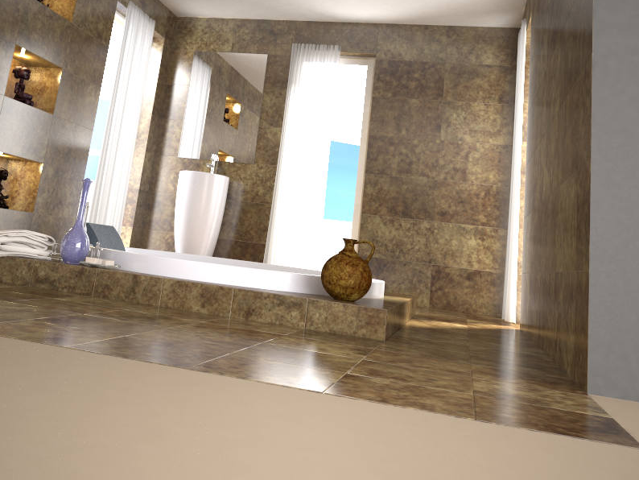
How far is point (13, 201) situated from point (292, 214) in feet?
7.96

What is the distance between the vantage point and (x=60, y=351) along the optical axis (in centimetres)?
177

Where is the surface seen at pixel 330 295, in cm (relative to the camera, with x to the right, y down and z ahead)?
(5, 23, 324)

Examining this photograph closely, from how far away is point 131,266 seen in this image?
342cm

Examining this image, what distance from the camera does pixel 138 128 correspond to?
653 centimetres

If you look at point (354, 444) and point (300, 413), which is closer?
point (354, 444)

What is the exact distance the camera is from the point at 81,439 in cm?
109

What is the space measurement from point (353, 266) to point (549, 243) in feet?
3.07

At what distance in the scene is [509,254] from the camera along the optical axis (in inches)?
204

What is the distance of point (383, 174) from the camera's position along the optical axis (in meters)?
6.26

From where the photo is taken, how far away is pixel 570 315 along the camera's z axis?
2.65m

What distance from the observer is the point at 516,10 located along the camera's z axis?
5657mm

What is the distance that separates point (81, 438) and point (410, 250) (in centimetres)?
523

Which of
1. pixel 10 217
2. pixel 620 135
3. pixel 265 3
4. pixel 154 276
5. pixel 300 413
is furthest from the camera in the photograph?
pixel 265 3

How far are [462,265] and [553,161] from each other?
2866mm

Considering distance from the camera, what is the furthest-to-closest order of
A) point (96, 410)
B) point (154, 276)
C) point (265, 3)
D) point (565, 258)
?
point (265, 3), point (154, 276), point (565, 258), point (96, 410)

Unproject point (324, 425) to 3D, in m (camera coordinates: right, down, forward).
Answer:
(0.01, 0.33, 1.39)

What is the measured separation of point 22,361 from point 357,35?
5342mm

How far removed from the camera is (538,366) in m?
2.84

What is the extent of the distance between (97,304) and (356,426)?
1.80 meters

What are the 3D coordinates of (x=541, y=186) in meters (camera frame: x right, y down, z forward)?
(1.18, -0.29, 3.80)

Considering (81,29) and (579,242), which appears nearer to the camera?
(579,242)

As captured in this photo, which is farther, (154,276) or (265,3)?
(265,3)
